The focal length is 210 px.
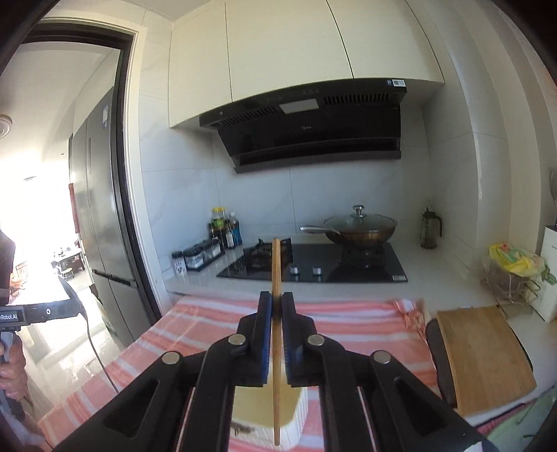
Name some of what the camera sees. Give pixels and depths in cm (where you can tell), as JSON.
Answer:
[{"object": "lidded wok", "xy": [359, 226], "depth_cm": 74.0}, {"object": "wooden chopstick", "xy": [277, 264]}, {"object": "fridge", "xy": [94, 226], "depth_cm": 96.2}, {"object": "hob", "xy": [313, 268], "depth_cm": 77.5}, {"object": "wooden cutting board", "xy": [484, 355]}]

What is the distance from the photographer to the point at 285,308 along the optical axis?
0.353 feet

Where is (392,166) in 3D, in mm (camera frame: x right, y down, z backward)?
(605, -380, -931)

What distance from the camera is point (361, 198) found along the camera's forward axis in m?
1.04

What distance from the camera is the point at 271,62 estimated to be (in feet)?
2.08

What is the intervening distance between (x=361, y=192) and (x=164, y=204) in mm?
975

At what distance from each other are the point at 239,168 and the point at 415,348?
3.692 ft

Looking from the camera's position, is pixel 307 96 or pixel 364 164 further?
pixel 364 164

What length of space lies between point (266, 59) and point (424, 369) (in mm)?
1130

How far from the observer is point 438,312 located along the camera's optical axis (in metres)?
0.41

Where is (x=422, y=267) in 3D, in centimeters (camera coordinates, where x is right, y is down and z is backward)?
(57.6, 10.4, -68.8)

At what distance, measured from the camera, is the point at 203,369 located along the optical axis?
0.202 ft

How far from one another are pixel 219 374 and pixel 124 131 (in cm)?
98.6

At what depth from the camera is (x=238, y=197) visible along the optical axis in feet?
4.18

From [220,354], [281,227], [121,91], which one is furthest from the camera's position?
[281,227]

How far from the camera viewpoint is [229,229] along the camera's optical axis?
1.23 metres

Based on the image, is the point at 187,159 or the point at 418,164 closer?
the point at 418,164

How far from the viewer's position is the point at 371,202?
102.5 centimetres
